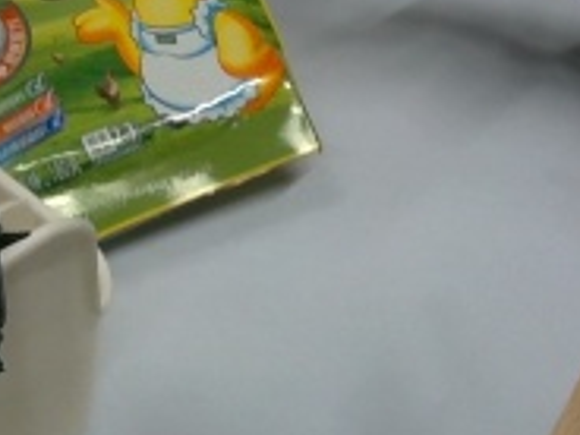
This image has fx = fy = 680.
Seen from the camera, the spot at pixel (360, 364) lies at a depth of 21 cm.
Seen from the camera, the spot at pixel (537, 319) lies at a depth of 23 cm.
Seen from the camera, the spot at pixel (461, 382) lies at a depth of 21 cm.
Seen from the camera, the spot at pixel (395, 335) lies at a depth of 22 cm.
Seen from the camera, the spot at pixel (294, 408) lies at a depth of 19 cm.
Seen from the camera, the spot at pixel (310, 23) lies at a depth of 36 cm.
